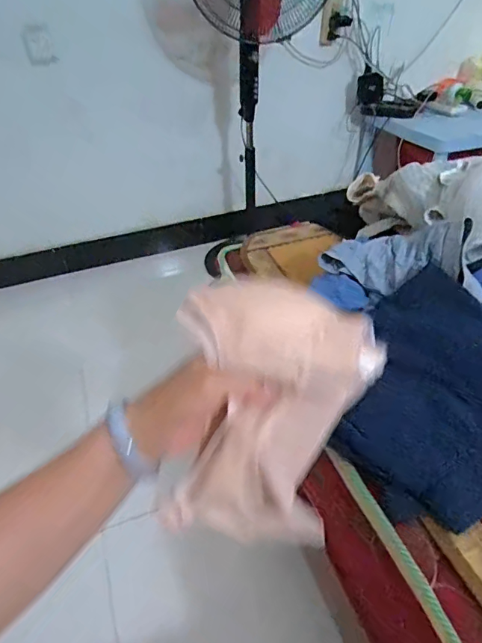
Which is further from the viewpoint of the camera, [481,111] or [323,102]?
[323,102]

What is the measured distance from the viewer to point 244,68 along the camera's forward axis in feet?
5.454

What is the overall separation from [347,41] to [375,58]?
15.3 cm

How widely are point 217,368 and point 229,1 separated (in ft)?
4.908

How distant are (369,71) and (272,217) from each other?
77.3 centimetres

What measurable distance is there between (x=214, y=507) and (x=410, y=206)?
1.844 feet

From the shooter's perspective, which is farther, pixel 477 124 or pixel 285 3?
pixel 477 124

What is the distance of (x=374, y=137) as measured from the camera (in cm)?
214.3

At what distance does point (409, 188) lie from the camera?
715 millimetres

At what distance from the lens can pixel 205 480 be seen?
0.364 meters

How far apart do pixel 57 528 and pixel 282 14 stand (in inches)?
63.05

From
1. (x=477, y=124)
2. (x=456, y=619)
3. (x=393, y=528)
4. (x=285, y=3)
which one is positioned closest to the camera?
(x=456, y=619)

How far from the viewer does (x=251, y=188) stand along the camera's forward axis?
77.29 inches

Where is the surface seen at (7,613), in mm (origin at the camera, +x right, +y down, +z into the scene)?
(-173, 216, 336)

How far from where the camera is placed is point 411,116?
1915mm

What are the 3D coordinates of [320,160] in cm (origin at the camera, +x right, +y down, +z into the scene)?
(40.9, -83.1, 234.9)

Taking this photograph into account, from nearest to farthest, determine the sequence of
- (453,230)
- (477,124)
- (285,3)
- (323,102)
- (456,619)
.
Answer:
(456,619) < (453,230) < (285,3) < (477,124) < (323,102)

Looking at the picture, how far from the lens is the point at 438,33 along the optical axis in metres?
2.076

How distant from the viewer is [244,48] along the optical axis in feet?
5.194

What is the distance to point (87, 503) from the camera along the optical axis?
1.177 feet

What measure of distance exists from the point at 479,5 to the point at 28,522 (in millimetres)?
2646

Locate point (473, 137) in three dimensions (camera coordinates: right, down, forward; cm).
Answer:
(94.4, -74.7, 184.7)

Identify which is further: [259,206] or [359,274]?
[259,206]
